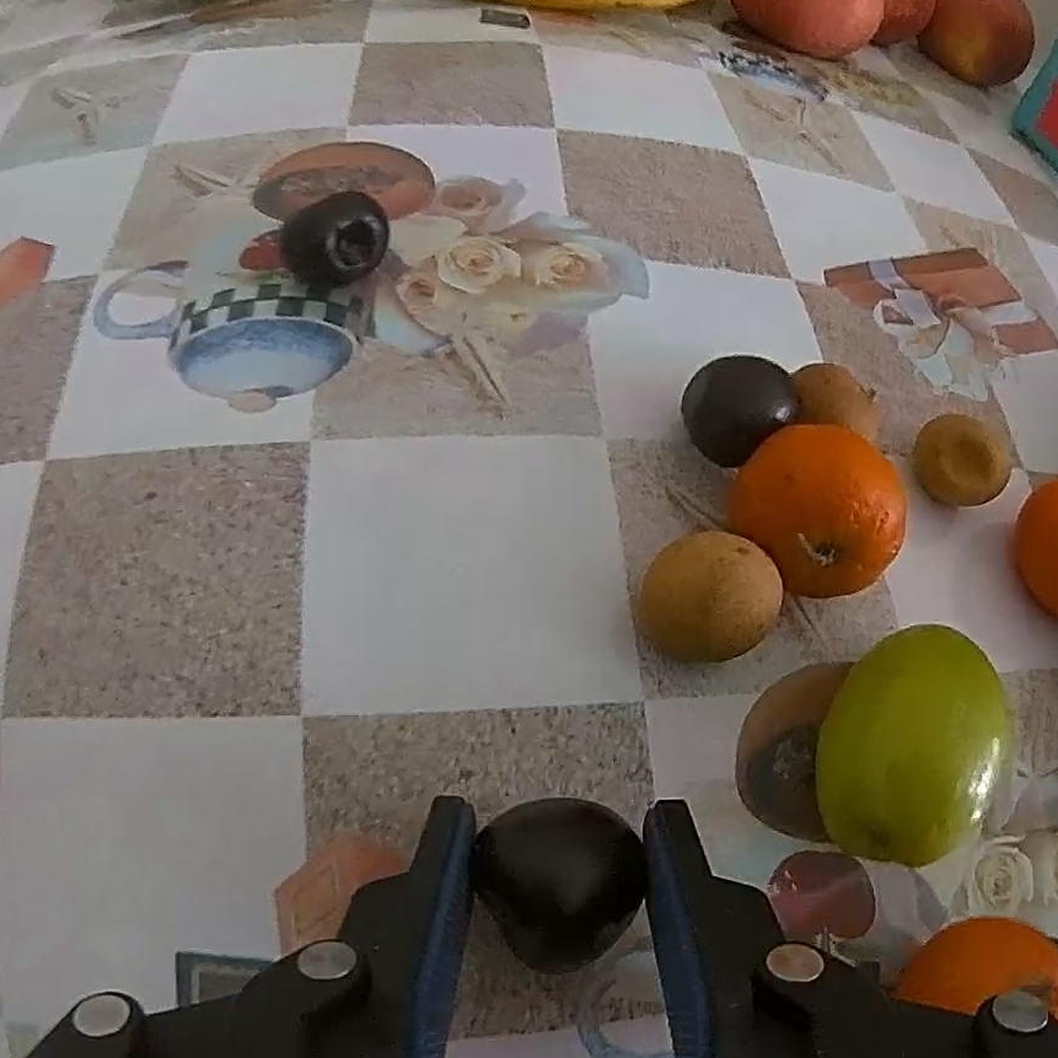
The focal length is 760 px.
1. One person says the dark round fruit at (560, 871) is left of the green fruit at (916, 744) in the camera view; another says right. Which word did the correct person use: left or right?
left
2. If you cut out the dark round fruit at (560, 871) and the green fruit at (916, 744) and pasted them in a row reversing their left-to-right order, which would be leftmost, the dark round fruit at (560, 871) or the green fruit at (916, 744)?
the green fruit
